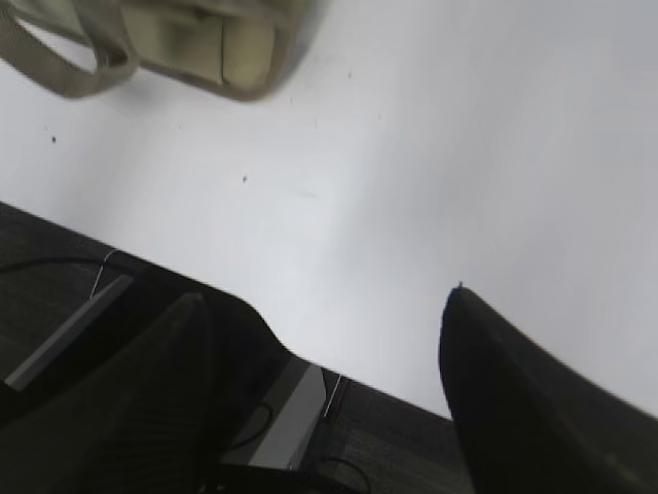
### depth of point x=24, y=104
~37.2 cm

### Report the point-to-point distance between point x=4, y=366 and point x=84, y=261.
~32.0 cm

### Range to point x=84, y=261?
~114.0 cm

